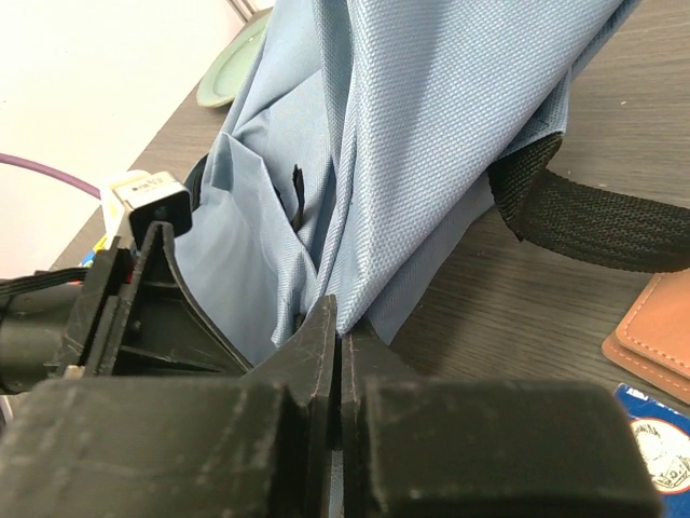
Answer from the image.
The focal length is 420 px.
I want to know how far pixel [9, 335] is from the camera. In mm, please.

~192mm

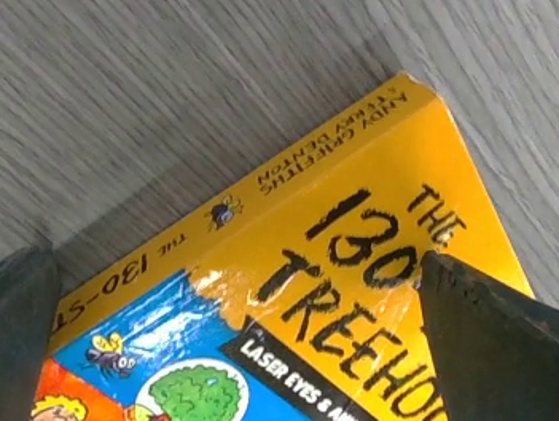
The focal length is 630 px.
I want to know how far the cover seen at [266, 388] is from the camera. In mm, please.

~156mm

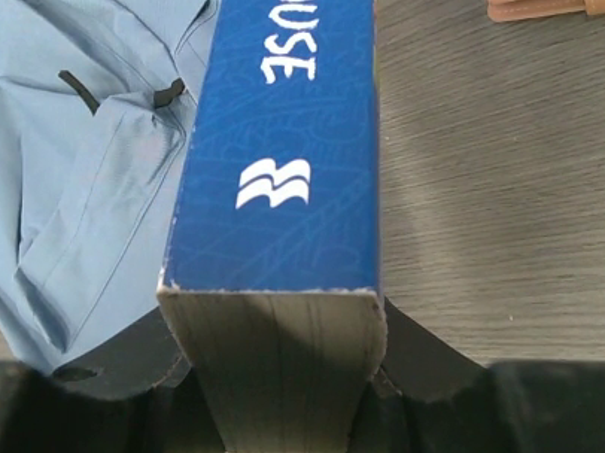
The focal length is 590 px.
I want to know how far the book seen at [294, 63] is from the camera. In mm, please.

~80mm

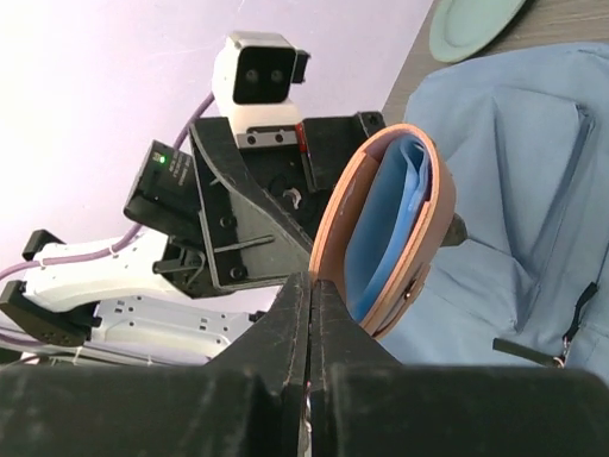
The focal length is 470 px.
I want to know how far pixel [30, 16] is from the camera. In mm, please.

~714mm

